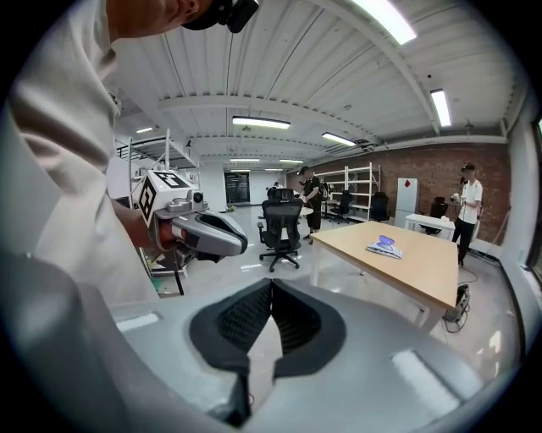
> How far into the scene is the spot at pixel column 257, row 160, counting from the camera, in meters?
5.30
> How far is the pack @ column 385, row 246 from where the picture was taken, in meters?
0.67
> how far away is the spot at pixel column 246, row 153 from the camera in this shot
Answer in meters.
5.55
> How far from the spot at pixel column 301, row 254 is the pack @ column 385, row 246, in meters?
1.76
